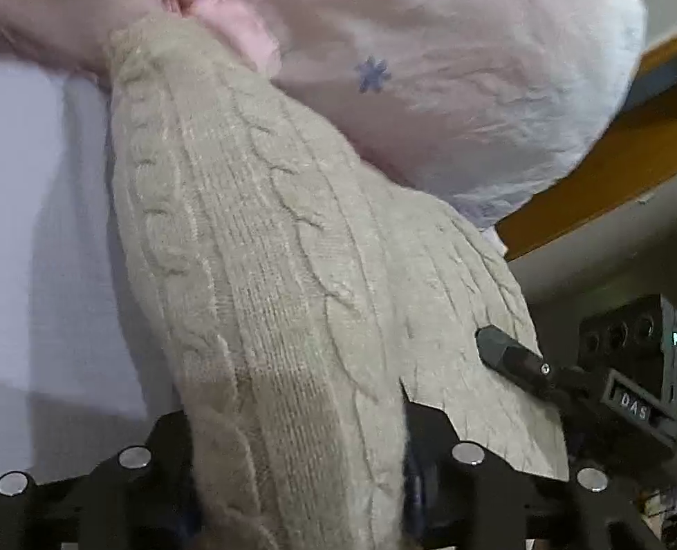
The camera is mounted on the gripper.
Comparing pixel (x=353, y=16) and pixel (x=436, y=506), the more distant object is pixel (x=353, y=16).
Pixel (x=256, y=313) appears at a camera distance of 0.09 m.
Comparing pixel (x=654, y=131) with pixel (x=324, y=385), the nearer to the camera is pixel (x=324, y=385).
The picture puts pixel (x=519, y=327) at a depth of 0.22 m.
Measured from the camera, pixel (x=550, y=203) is 1.67 m away.
